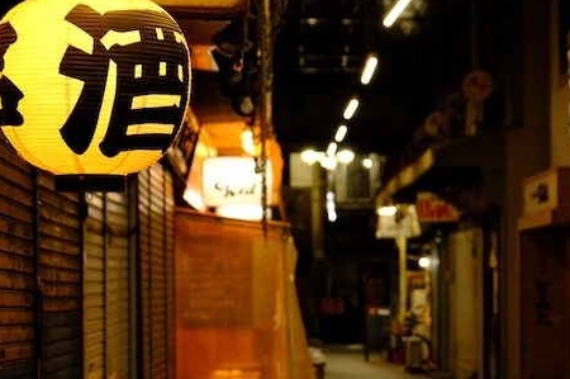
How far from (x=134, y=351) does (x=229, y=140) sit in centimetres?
829

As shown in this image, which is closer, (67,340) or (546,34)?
(67,340)

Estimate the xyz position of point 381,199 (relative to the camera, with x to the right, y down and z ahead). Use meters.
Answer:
(3.33, 0.35, 34.08)

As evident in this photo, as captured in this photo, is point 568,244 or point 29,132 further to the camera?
point 568,244

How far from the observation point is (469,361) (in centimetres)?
2483

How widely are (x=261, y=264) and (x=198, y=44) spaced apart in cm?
612

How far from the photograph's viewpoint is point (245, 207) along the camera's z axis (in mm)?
17059

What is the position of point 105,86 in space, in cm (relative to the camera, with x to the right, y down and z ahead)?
(-85, -48, 474)

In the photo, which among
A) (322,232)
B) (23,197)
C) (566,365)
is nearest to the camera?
(23,197)

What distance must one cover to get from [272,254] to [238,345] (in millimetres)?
1458

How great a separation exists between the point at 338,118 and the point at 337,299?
26.2 feet

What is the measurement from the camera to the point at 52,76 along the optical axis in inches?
187

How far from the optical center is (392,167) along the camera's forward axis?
4024 cm

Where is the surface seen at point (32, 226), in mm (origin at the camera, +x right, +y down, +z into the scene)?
(-1794, 262, 7104)

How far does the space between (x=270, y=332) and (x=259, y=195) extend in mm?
2516

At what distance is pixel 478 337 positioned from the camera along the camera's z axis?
23429 millimetres

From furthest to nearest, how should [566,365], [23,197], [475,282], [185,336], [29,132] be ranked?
[475,282]
[566,365]
[185,336]
[23,197]
[29,132]

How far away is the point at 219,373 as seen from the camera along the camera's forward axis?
14.9m

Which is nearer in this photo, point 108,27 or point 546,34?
point 108,27

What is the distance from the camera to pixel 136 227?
11.7 m

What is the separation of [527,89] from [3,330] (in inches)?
661

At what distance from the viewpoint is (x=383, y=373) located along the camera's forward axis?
29193 mm

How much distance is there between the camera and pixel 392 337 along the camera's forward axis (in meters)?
34.4
